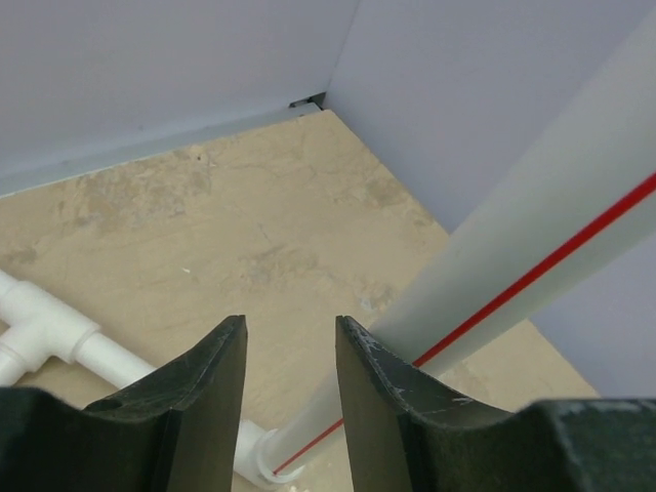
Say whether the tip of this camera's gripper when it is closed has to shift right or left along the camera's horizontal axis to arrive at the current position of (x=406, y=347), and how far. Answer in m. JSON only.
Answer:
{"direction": "right", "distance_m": 0.035}

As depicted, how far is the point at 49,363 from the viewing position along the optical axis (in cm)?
31.4

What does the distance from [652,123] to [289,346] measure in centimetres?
33.7

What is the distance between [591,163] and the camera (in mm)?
84

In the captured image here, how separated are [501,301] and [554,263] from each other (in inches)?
0.64

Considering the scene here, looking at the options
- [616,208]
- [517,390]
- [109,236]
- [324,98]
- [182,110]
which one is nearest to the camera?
[616,208]

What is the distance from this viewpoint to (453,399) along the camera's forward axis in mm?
81

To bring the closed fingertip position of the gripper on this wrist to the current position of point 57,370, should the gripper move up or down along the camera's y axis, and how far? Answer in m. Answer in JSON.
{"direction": "down", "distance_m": 0.064}

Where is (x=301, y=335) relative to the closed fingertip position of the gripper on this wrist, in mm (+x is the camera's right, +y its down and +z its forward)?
(-12, 51, 245)

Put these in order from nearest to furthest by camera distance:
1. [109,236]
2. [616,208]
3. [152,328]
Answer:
[616,208], [152,328], [109,236]

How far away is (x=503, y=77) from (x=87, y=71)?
15.12 inches

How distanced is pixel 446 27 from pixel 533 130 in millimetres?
138

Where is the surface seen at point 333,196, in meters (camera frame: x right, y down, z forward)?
(0.005, -0.056, 0.507)

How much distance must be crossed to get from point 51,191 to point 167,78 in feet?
0.52

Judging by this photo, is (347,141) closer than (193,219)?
No

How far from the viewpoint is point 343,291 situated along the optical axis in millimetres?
435

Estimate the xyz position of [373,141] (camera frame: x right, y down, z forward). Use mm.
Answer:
(58, -136, 592)

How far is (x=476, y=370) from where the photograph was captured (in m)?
0.43

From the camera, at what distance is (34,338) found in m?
0.29

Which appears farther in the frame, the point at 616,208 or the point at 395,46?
the point at 395,46

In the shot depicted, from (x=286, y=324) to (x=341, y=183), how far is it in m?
0.20

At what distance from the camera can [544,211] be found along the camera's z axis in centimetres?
9.3

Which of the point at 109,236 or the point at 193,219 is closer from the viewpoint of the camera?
the point at 109,236

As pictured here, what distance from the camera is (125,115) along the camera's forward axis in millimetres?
444

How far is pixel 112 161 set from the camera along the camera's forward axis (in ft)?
1.45

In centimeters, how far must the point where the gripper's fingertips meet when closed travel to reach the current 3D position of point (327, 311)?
27.1

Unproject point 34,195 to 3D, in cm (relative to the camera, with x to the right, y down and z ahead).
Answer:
(-27.2, -4.7, 39.1)
